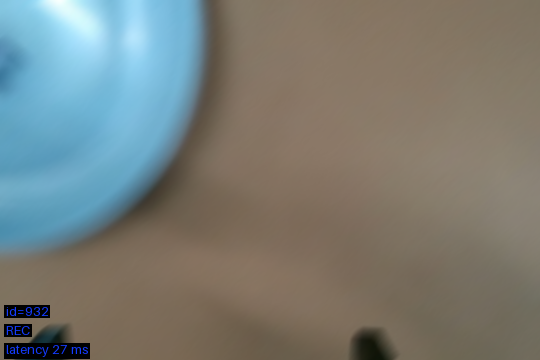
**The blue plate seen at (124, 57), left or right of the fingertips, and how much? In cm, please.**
left by 4

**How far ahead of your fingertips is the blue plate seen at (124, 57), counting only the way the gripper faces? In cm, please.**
7

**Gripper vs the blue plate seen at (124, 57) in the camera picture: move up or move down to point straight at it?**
up

